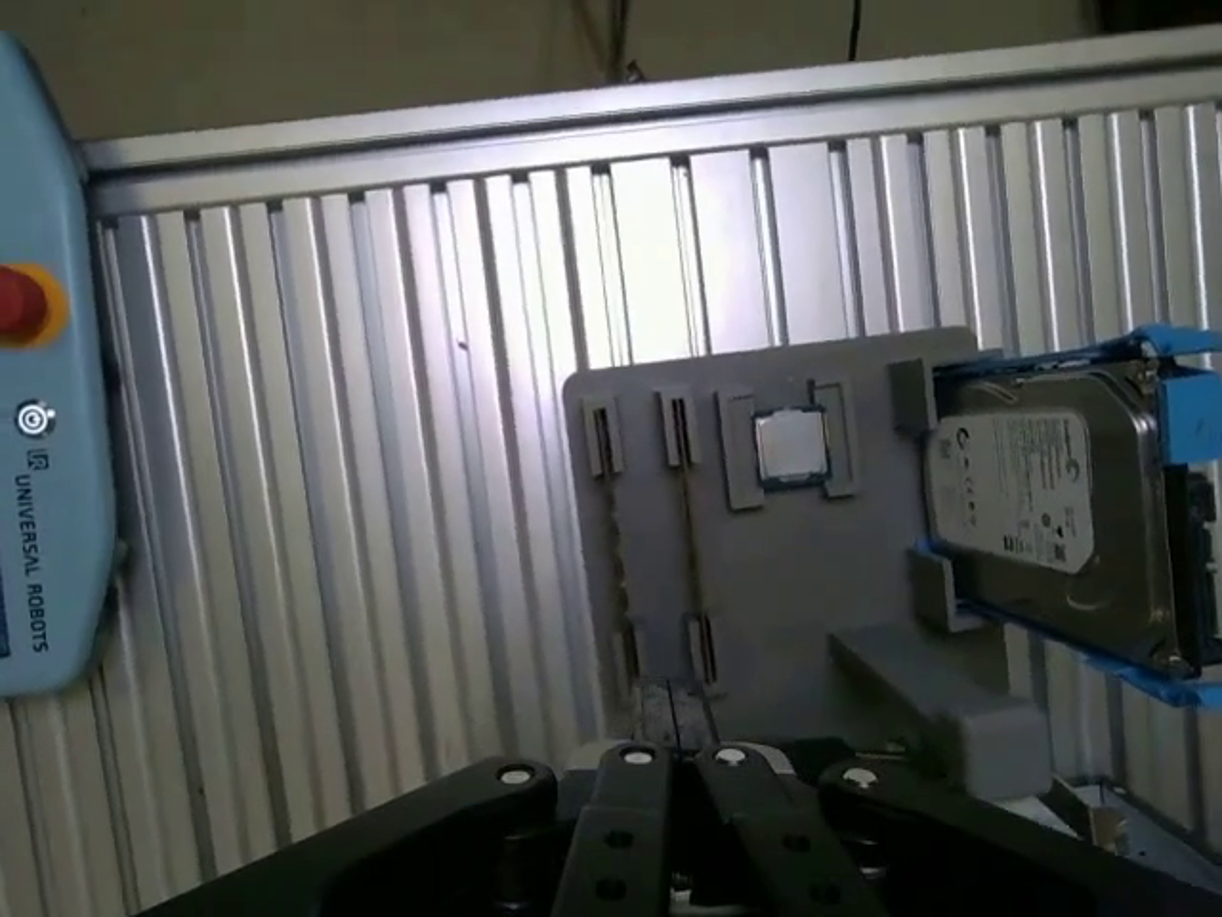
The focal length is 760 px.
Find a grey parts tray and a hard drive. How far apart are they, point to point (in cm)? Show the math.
Grey parts tray: at (728, 568), depth ≈ 37.1 cm
Hard drive: at (1066, 524), depth ≈ 26.8 cm
Gap in the image plane ≈ 11.0 cm
Depth gap = 37.1 - 26.8 = 10.3 cm
Straight-line distance = sqrt(gap in the image plane^2 + depth gap^2) = sqrt(11.0^2 + 10.3^2) = 15.1 cm
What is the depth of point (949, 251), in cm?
37.5
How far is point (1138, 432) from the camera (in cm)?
23.0
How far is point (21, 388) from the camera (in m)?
0.325
